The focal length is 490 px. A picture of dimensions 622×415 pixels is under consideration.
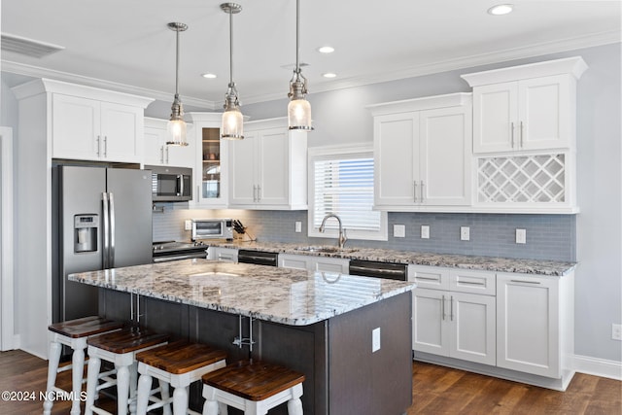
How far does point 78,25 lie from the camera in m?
3.61

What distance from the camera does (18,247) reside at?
462 centimetres

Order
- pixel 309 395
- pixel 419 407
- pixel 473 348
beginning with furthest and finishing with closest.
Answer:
pixel 473 348, pixel 419 407, pixel 309 395

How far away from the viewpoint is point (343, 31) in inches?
148

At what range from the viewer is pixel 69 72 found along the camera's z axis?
486cm

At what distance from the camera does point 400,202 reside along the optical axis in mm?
4520

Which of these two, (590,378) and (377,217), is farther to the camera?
(377,217)

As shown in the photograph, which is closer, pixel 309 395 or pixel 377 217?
pixel 309 395

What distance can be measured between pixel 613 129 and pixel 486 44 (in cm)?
120

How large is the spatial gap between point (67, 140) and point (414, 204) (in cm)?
319

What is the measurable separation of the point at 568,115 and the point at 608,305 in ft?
5.03

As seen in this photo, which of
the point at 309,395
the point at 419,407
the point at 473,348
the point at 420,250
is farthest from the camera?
the point at 420,250

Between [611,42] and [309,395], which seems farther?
[611,42]

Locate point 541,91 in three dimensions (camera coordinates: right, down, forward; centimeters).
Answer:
(178, -89, 375)

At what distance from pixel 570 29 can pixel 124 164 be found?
13.9 feet

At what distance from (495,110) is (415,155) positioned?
2.56 ft

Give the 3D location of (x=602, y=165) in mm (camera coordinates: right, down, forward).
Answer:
(2296, -330, 3826)

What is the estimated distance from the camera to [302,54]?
14.2 ft

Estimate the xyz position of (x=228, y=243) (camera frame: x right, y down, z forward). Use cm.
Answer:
(-98, 43, 576)

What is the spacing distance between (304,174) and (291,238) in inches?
31.3

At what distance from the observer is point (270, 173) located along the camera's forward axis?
5578mm

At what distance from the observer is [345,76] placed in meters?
5.06

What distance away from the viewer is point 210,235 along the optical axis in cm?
604
